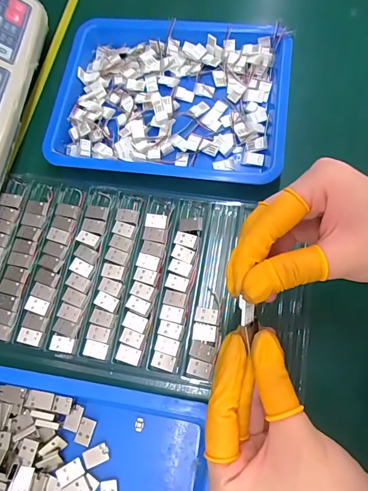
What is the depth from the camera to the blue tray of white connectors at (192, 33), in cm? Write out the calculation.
Opposite edges: (59, 87), (287, 106)
Actual size across the view ≈ 21.9 cm
Apparent size = sqrt((287 - 59)^2 + (106 - 87)^2) = 229 px
Focal length ≈ 370 px
Distance = focal length * actual size / apparent size = 370 * 21.9 / 229 = 35.4 cm
